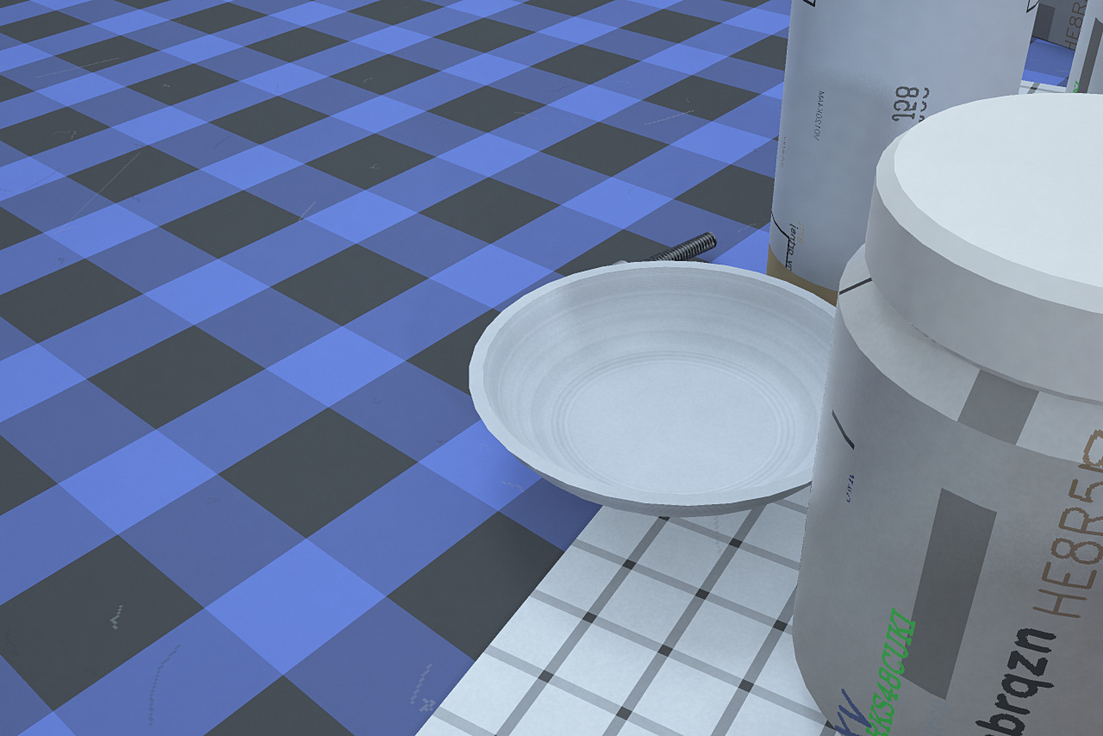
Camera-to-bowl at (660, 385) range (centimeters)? Around 26 cm
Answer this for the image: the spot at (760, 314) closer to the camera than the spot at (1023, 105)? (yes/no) No
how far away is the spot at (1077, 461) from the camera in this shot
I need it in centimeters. Around 13 cm
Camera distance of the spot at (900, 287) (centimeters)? Around 14 cm
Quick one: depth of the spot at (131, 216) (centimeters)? Around 34 cm
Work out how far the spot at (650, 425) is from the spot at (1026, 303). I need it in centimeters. Around 13 cm
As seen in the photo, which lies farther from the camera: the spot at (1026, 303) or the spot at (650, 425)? The spot at (650, 425)
